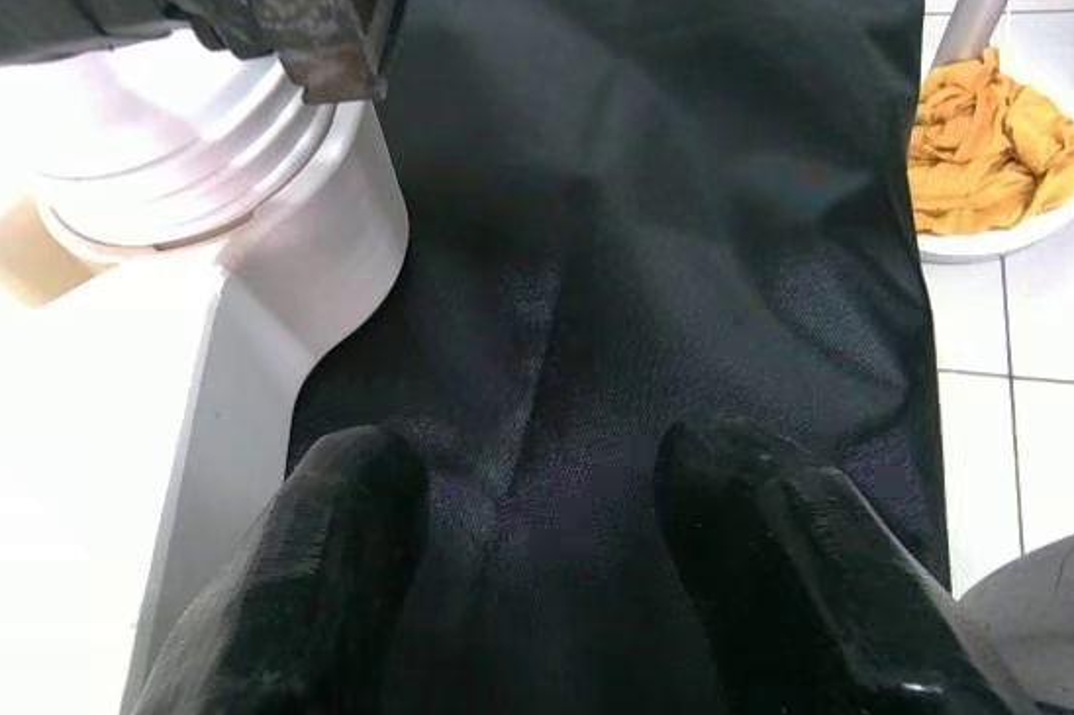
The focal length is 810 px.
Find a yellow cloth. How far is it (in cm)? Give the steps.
Location: (996, 159)
Opposite edges: (982, 58), (1010, 226)
Size in the image = √((1010 - 982)² + (226 - 58)²) = 170 px
Physical size ≈ 18.9 cm
Depth = focal length × physical size / size in the image = 810 × 18.9 / 170 = 90.1 cm
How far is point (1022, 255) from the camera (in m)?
0.884
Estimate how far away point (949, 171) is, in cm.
88.4
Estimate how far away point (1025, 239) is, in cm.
86.3
